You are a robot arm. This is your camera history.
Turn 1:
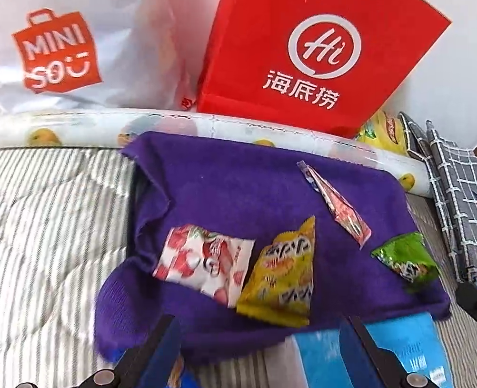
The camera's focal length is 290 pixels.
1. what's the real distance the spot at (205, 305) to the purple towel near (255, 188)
about 14.7 centimeters
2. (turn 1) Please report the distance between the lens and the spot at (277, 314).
about 21.0 centimeters
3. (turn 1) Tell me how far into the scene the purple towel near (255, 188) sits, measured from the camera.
about 32.3 centimeters
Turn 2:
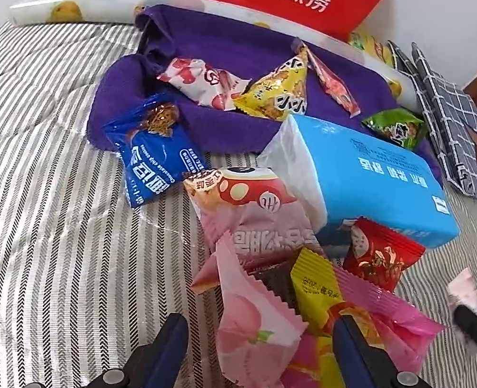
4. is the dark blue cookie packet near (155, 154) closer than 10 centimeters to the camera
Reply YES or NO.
NO
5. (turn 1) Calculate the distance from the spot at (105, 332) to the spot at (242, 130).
about 23.9 centimeters
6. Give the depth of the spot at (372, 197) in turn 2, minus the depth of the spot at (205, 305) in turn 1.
-5.4 centimeters
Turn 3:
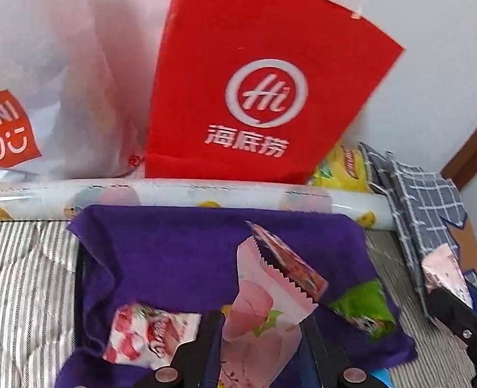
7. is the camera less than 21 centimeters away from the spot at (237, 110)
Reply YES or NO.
NO
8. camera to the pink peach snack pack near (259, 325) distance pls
about 11.1 centimeters
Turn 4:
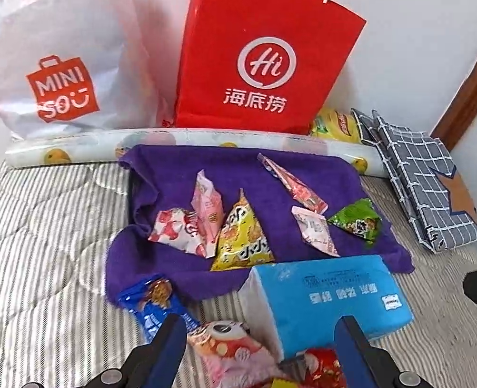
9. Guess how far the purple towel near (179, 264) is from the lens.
about 28.9 centimeters
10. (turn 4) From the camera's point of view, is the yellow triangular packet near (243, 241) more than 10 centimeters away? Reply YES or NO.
YES
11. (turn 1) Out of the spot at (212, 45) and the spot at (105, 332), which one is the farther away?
the spot at (212, 45)
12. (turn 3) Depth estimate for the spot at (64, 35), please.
about 18.8 centimeters
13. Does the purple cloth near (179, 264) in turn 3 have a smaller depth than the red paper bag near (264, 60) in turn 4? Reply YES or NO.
YES
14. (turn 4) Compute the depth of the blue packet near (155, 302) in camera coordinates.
about 22.6 centimeters
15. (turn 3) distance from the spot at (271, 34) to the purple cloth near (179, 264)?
about 24.5 centimeters
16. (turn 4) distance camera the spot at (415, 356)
about 26.1 centimeters
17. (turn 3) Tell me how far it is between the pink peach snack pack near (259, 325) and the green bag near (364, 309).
about 20.8 centimeters
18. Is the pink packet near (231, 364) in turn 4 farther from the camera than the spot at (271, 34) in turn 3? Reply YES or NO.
NO
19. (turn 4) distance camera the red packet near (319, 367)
about 19.1 centimeters
